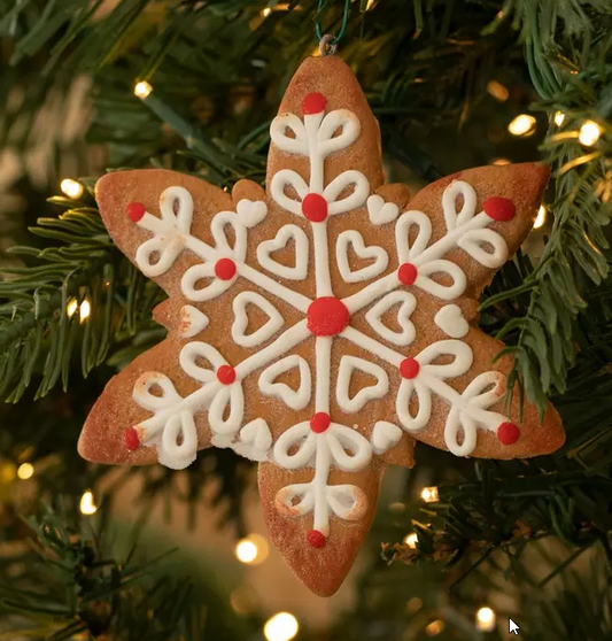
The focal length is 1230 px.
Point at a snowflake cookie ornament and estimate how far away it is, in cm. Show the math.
Location: (318, 323)
Endpoints: (272, 539), (378, 130)
Size in pixels = sqrt((378 - 272)^2 + (539 - 130)^2) = 423 px
Physical size: about 8.1 cm
Distance from the camera = focal length * physical size / size in pixels = 1230 * 8.1 / 423 = 23.6 cm
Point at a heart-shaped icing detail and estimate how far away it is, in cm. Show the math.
Location: (243, 319)
Endpoints: (250, 292), (257, 345)
Size in pixels = sqrt((257 - 250)^2 + (345 - 292)^2) = 53 px
Physical size: about 1.0 cm
Distance from the camera = focal length * physical size / size in pixels = 1230 * 1.0 / 53 = 23.2 cm
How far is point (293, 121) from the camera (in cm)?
23.6
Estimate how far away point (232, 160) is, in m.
0.253
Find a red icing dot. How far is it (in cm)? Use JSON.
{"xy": [327, 316], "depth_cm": 23.2}
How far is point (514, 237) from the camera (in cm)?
22.7
